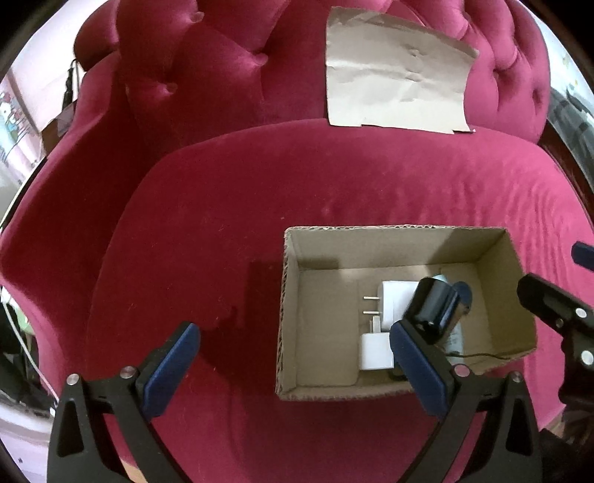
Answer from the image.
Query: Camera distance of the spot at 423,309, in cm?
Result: 13.8 centimeters
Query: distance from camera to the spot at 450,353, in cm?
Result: 14.8 centimeters
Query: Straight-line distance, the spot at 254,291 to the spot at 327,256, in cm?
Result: 8.1 centimeters
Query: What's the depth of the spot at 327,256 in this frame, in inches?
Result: 8.0 inches
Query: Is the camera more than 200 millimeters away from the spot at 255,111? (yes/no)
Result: Yes
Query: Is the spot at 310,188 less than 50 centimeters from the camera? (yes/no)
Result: Yes
